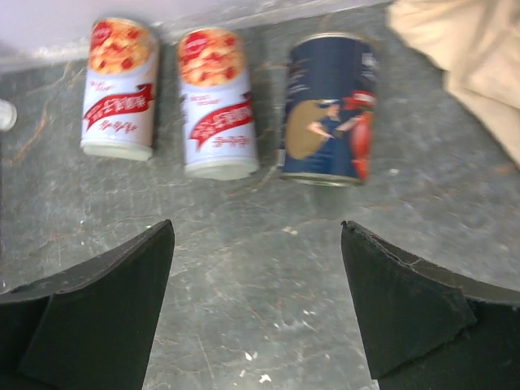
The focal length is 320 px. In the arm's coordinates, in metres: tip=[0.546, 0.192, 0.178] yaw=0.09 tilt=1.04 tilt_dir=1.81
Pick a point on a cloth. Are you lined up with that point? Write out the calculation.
Cloth: pixel (468, 36)
Going straight down, the gripper lands at: (296, 234)
Error right in the image ≈ 0.150 m
Error up in the image ≈ 0.165 m
Image right, in the arm's axes = (cos(yaw), sin(yaw)) = (cos(0.09), sin(0.09)) = (0.996, 0.090)
Image up, in the arm's axes = (-sin(yaw), cos(yaw)) = (-0.090, 0.996)
Move = error right · image right + error up · image up = 0.150 · (0.996, 0.090) + 0.165 · (-0.090, 0.996) = (0.135, 0.178) m
Target = tip + move = (0.546, 0.192) + (0.135, 0.178) = (0.681, 0.370) m
Distance to move = √(0.135² + 0.178²) = 0.223 m
Lined up (within 0.02 m)? 0.223 ≥ 0.02, so no
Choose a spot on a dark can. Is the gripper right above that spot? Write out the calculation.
Dark can: pixel (323, 150)
Going straight down, the gripper lands at: (296, 234)
Error right in the image ≈ 0.029 m
Error up in the image ≈ 0.060 m
Image right, in the arm's axes = (cos(yaw), sin(yaw)) = (cos(0.09), sin(0.09)) = (0.996, 0.090)
Image up, in the arm's axes = (-sin(yaw), cos(yaw)) = (-0.090, 0.996)
Move = error right · image right + error up · image up = 0.029 · (0.996, 0.090) + 0.060 · (-0.090, 0.996) = (0.023, 0.062) m
Target = tip + move = (0.546, 0.192) + (0.023, 0.062) = (0.569, 0.254) m
Distance to move = √(0.023² + 0.062²) = 0.066 m
Lined up (within 0.02 m)? 0.066 ≥ 0.02, so no
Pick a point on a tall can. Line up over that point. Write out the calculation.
Tall can: pixel (214, 73)
Going straight down, the gripper lands at: (296, 234)
Error right in the image ≈ -0.058 m
Error up in the image ≈ 0.132 m
Image right, in the arm's axes = (cos(yaw), sin(yaw)) = (cos(0.09), sin(0.09)) = (0.996, 0.090)
Image up, in the arm's axes = (-sin(yaw), cos(yaw)) = (-0.090, 0.996)
Move = error right · image right + error up · image up = -0.058 · (0.996, 0.090) + 0.132 · (-0.090, 0.996) = (-0.070, 0.126) m
Target = tip + move = (0.546, 0.192) + (-0.070, 0.126) = (0.476, 0.318) m
Distance to move = √((-0.070)² + 0.126²) = 0.144 m
Lined up before moving (within 0.02 m)? 0.144 ≥ 0.02, so no
